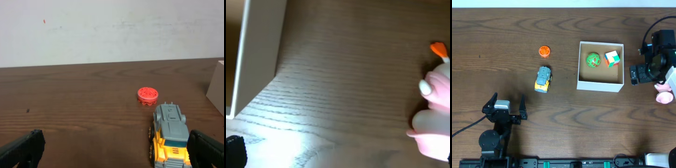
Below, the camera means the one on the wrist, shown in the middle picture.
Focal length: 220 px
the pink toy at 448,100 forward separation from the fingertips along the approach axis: 11.4 cm.
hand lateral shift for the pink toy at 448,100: Right by 10.1 cm.
